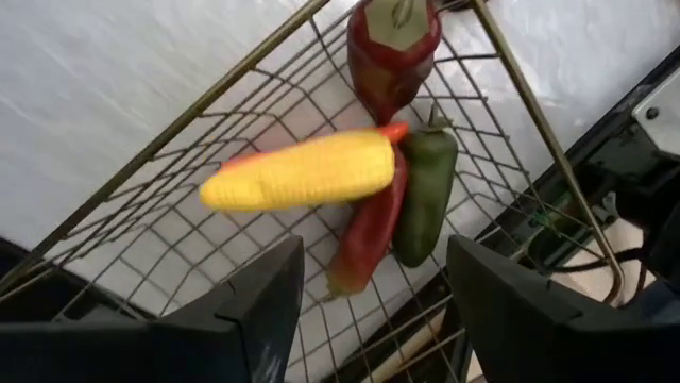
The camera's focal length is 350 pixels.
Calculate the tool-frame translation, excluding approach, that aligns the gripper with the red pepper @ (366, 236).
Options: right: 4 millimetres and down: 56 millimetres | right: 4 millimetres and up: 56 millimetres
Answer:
right: 4 millimetres and down: 56 millimetres
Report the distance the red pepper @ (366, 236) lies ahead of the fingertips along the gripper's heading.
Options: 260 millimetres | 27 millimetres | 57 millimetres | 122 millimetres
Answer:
122 millimetres
